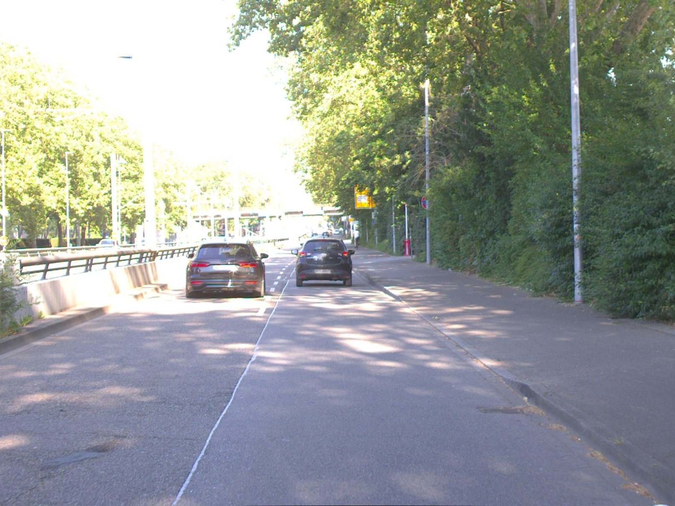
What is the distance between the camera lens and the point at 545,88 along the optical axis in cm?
3023

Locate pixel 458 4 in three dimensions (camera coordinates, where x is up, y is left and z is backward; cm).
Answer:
(737, -363, -4313)

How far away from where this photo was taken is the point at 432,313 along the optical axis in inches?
1099

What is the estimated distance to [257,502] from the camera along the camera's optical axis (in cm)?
840

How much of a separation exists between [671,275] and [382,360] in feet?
16.3

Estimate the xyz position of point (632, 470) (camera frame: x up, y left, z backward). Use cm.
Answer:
(-140, -191, -934)

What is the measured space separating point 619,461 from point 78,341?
12216mm

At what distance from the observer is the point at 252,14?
33.9m

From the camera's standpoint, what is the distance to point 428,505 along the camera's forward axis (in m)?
8.35

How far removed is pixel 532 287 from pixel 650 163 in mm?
12455

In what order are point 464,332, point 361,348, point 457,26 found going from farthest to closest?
point 457,26 > point 464,332 > point 361,348

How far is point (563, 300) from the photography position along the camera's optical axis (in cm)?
2868

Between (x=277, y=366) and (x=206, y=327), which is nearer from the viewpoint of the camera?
(x=277, y=366)

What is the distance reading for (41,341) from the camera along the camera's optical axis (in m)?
20.6

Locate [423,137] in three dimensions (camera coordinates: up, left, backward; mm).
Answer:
(4609, -3468, -57963)

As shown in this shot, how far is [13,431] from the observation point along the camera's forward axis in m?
11.4

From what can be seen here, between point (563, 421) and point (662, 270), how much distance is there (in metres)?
8.65

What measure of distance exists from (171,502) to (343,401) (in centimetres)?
552

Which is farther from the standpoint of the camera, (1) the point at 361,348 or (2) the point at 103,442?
(1) the point at 361,348

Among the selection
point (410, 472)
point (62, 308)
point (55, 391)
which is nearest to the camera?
point (410, 472)

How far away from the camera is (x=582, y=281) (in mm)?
28595

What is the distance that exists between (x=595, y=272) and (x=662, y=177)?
5233 millimetres
